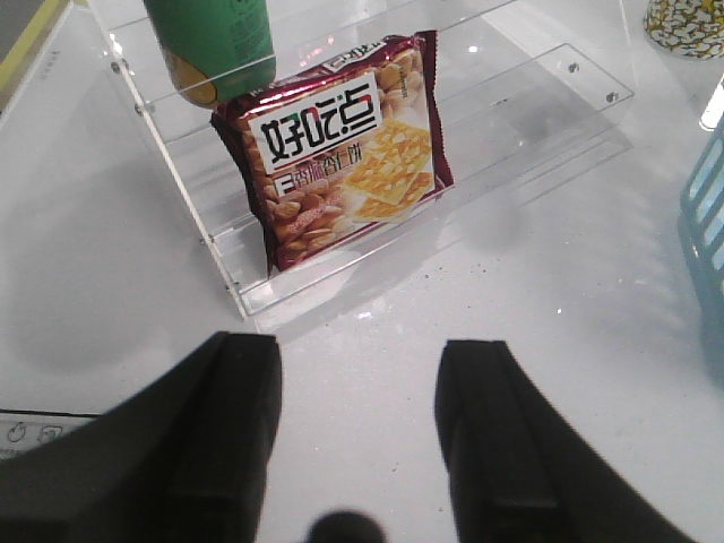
What's the camera's distance to the surface at (473,317)? In cm, please.
=> 37
Please verify whether the lens is less than 49 centimeters from the surface at (178,25). Yes or no?
=> yes
From where this photo was taken, how far away is the surface at (703,39)? In cm, please.
=> 49
How much distance separates the camera from the surface at (333,28)? In cm, please.
=> 55
How much further from the camera does the surface at (405,57) appear to be than the surface at (72,449)? In cm, please.
=> 26
Report the depth value at the surface at (696,131). In cm, please.
=> 46
If you stretched a string from the surface at (333,28) straight to the surface at (405,57), how long would it be? In cm, please.
=> 25
